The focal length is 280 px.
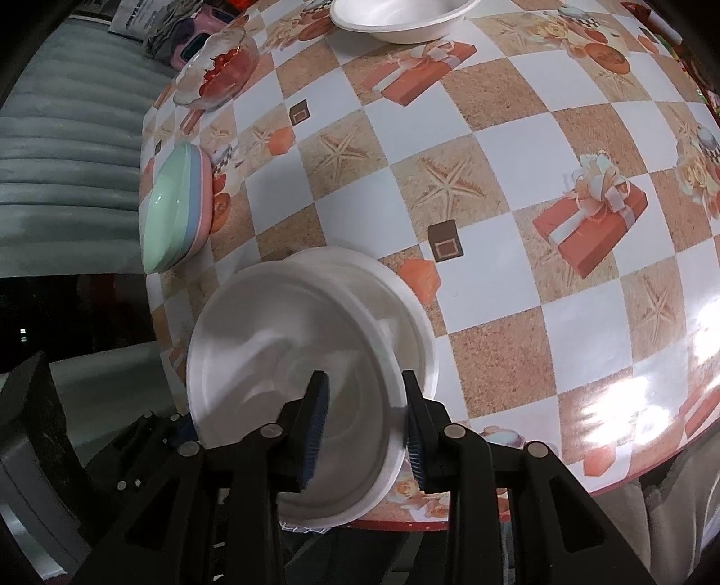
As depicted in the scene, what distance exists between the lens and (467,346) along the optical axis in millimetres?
169

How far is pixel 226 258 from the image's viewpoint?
0.806 feet

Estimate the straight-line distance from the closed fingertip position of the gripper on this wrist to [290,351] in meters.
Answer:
0.05

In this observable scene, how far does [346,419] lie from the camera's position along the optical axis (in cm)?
15.6

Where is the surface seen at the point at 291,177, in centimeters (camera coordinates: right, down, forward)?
(-5.9, -10.9, 20.8)

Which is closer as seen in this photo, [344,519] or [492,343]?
[344,519]

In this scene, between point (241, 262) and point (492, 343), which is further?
point (241, 262)

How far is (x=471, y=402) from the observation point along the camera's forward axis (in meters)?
0.17

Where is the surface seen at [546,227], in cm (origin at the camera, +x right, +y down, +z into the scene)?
(11.5, -5.0, 14.1)

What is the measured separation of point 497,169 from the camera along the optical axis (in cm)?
14.8

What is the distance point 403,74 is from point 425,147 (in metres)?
0.08

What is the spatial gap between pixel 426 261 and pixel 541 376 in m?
0.11

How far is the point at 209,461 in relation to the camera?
0.211 ft

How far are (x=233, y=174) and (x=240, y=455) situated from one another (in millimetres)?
262

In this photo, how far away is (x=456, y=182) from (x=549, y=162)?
6.9 cm

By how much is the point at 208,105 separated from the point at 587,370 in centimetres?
44.0

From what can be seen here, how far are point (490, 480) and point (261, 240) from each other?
0.23m

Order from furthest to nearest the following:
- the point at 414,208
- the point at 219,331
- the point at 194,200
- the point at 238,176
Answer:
1. the point at 238,176
2. the point at 194,200
3. the point at 414,208
4. the point at 219,331

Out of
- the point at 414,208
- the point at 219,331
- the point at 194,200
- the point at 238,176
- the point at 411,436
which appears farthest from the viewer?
the point at 238,176

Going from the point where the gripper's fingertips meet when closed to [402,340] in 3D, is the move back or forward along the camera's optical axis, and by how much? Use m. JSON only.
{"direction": "forward", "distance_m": 0.043}

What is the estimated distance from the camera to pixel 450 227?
165mm

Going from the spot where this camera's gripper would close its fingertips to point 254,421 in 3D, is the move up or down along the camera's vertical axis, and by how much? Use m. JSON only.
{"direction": "down", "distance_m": 0.036}

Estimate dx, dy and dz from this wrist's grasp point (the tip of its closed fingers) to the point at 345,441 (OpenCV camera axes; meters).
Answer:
(-0.011, 0.041, 0.019)

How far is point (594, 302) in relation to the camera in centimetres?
13.2

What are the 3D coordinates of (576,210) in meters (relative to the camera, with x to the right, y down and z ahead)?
(0.137, -0.062, 0.130)

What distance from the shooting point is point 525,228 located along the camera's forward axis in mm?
146

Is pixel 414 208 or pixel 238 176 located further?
pixel 238 176
